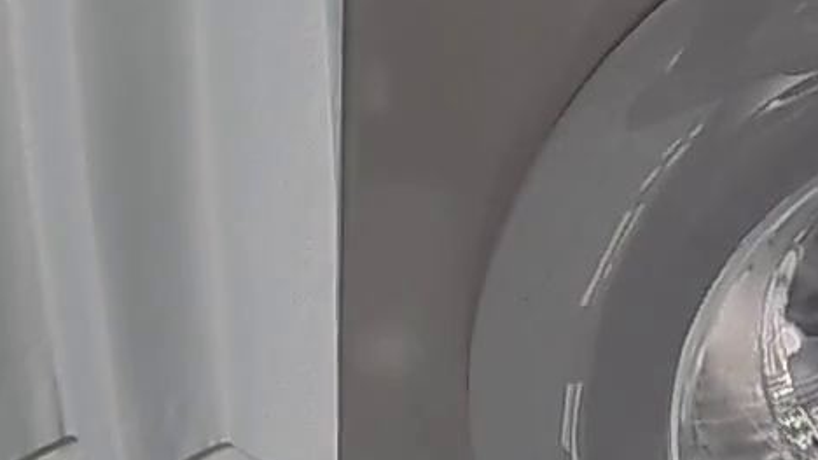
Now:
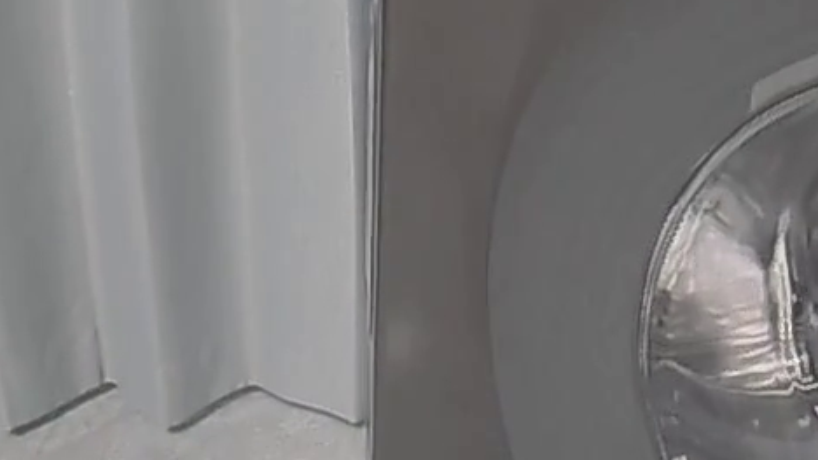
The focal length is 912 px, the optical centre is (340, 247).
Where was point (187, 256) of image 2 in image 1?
[152, 294]
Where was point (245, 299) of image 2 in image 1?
[216, 340]
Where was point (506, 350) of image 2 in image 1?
out of view
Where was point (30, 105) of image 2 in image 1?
out of view
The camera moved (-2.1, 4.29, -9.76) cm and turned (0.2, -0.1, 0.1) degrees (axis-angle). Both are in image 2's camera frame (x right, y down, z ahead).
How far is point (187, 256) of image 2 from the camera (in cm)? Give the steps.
In image 1: (152, 294)
Lens distortion: small
With the camera's turn undone = (152, 294) rotated by (-0.2, 0.1, -0.1) degrees = (154, 298)
Parallax in y = 298 - 256 = 42 px
Pixels from centre = 298 - 247 = 51 px
Depth = (focal length × move down - pixels from centre × move ahead) / parallax = (912 × 4.29 - 51 × (-9.76)) / 42 = (3912.48 - (-497.76)) / 42 = 4410.24 / 42 = 105.0 cm
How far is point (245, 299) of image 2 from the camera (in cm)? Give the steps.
In image 1: (216, 340)
Lens distortion: small
With the camera's turn undone = (216, 340) rotated by (-0.2, 0.1, -0.1) degrees = (218, 343)
Parallax in y = 343 - 299 = 44 px
Pixels from centre = 343 - 247 = 96 px
Depth = (focal length × move down - pixels from centre × move ahead) / parallax = (912 × 4.29 - 96 × (-9.76)) / 44 = (3912.48 - (-936.96)) / 44 = 4849.44 / 44 = 110.2 cm
